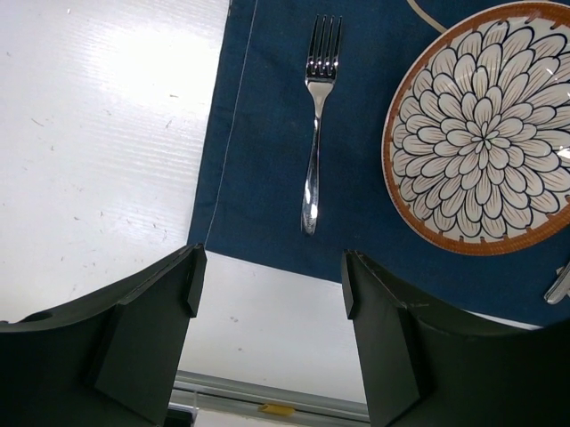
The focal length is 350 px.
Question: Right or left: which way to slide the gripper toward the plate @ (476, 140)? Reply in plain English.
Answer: In the photo, the plate @ (476, 140) is found to the right of the gripper.

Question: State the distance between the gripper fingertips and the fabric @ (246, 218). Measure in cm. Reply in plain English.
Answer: The gap between the jaw tips and the fabric @ (246, 218) is about 19.3 cm.

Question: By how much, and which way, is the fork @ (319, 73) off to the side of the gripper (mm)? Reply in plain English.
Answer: Measured sideways from the fingers, the position of the fork @ (319, 73) is 34 mm right.

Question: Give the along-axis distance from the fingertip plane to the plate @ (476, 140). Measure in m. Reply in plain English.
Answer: The fingertips would come level with the plate @ (476, 140) after a forward move of 0.173 m.

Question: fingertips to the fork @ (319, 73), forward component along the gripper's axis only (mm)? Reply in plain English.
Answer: The approach-axis offset between the TCP and the fork @ (319, 73) is 203 mm.

